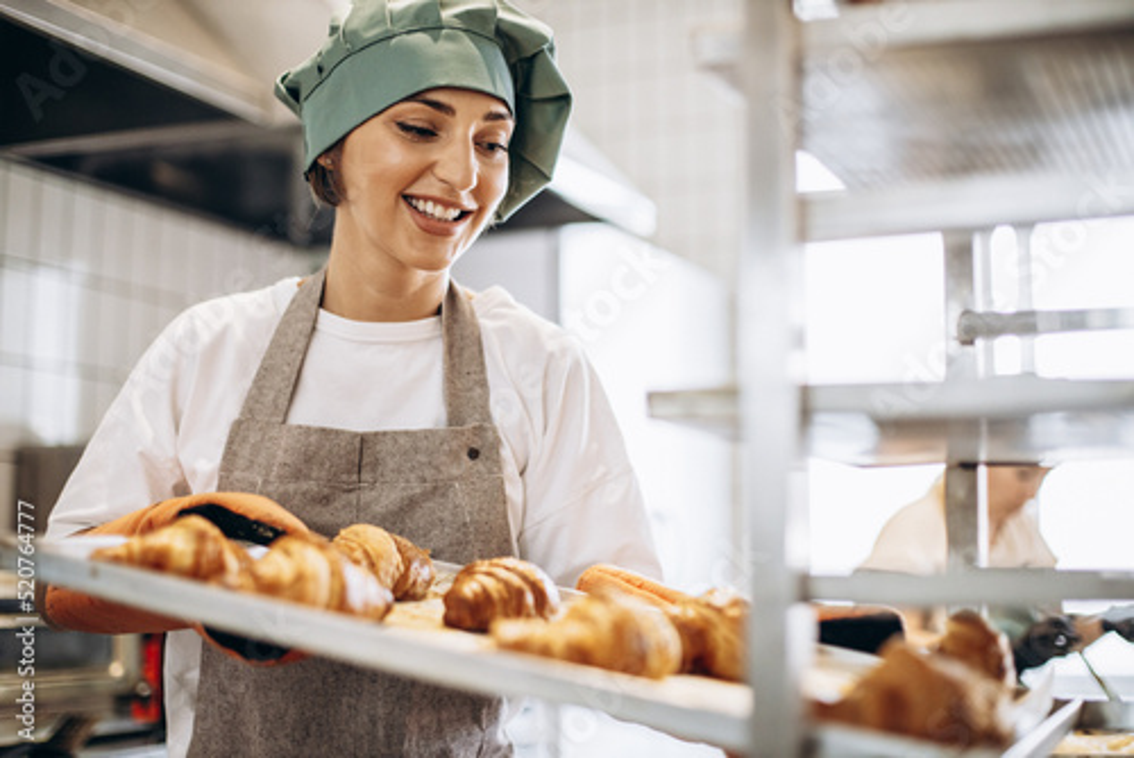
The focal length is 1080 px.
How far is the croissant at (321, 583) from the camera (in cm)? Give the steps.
Edges: (251, 563), (393, 599)
Real span ≈ 11.4 cm
Span in pixels = √((393 - 251)² + (599 - 563)²) = 146 px
Depth = focal length × real span / span in pixels = 1080 × 11.4 / 146 = 84.3 cm
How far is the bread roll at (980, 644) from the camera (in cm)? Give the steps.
Edges: (935, 644), (1016, 683)
Real span ≈ 7.2 cm
Span in pixels = √((1016 - 935)² + (683 - 644)²) = 90 px
Depth = focal length × real span / span in pixels = 1080 × 7.2 / 90 = 86.4 cm
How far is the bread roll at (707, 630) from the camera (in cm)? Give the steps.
Edges: (715, 590), (715, 678)
Real span ≈ 6.9 cm
Span in pixels = 678 - 590 = 88 px
Depth = focal length × real span / span in pixels = 1080 × 6.9 / 88 = 84.7 cm
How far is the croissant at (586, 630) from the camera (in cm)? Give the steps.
Edges: (492, 627), (681, 665)
Real span ≈ 13.8 cm
Span in pixels = √((681 - 492)² + (665 - 627)²) = 193 px
Depth = focal length × real span / span in pixels = 1080 × 13.8 / 193 = 77.2 cm
